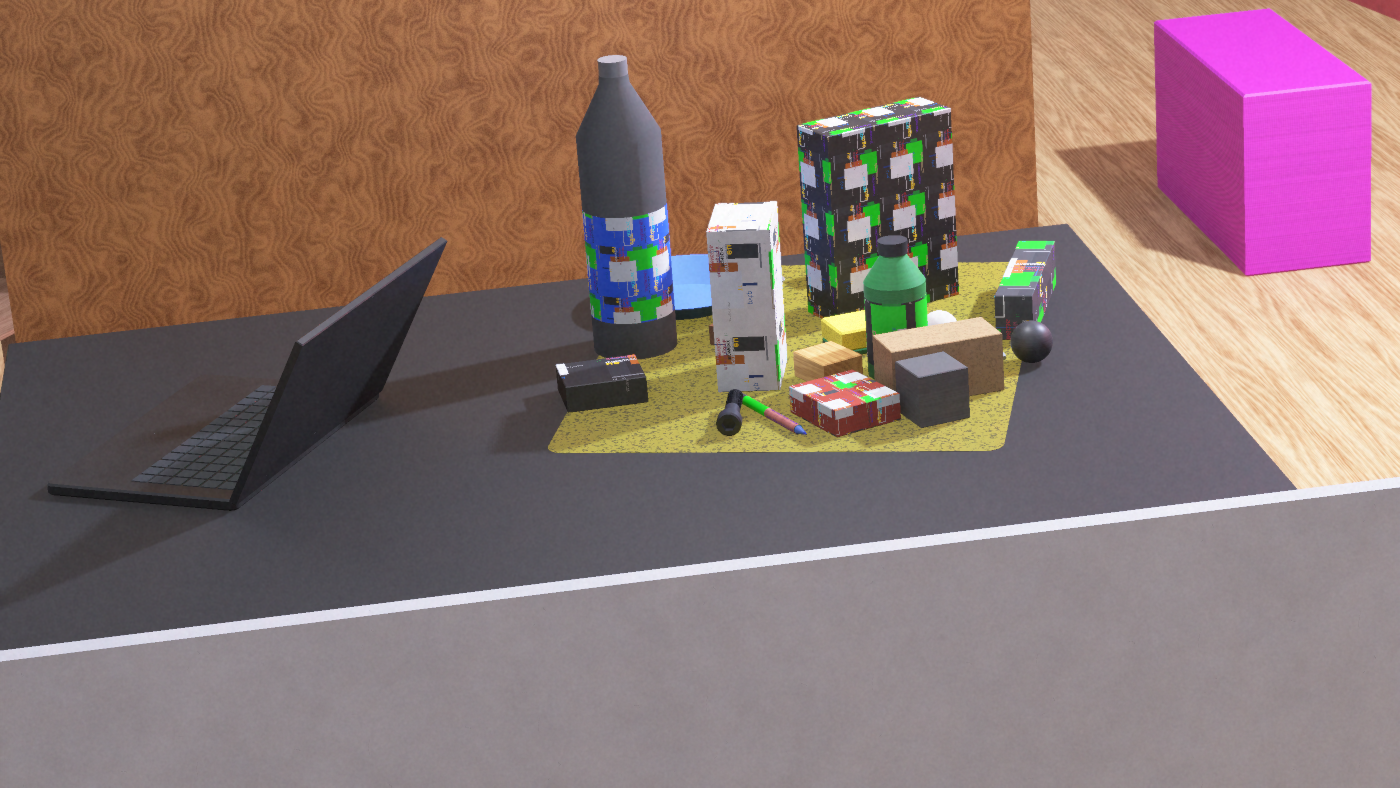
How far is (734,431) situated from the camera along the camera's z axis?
10.303 ft

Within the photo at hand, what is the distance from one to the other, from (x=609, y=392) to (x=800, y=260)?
474 millimetres

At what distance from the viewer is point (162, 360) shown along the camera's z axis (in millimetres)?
3474

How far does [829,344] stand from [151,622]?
31.72 inches

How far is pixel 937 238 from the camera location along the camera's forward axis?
345.2 cm

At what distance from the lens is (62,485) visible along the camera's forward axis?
3.117 m

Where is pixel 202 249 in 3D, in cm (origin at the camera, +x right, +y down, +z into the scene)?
(-57.7, -16.8, 375.6)

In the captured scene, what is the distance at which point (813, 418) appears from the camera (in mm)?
3152

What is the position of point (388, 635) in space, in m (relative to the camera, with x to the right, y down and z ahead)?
(-0.237, 0.183, 2.460)

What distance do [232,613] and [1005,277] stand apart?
96.4 cm

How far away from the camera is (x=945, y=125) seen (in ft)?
11.212

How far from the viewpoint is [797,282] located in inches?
140.37

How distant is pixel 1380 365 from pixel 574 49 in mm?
1686

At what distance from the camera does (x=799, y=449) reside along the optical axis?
3098 mm

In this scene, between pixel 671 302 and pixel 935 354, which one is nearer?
pixel 935 354

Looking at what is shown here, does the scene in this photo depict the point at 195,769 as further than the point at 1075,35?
No

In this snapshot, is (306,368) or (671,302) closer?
(306,368)
